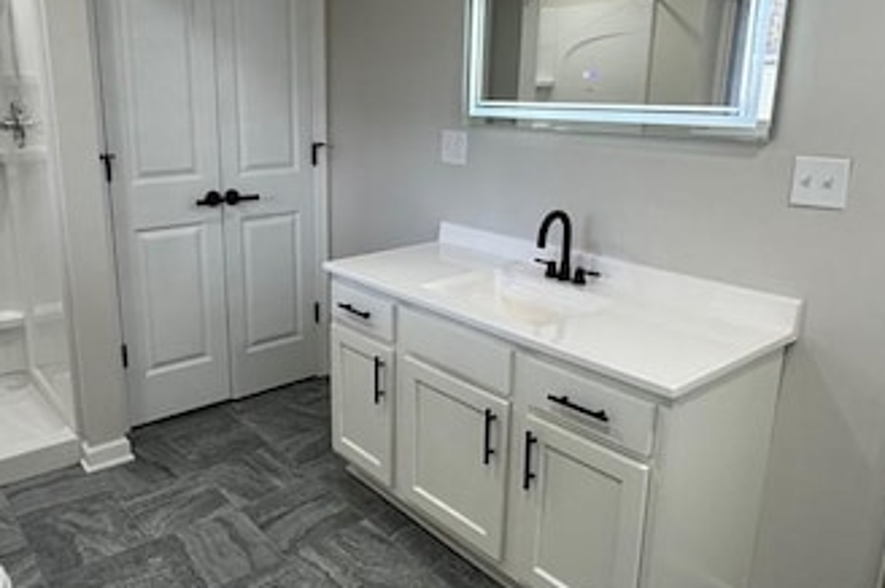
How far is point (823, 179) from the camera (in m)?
1.690
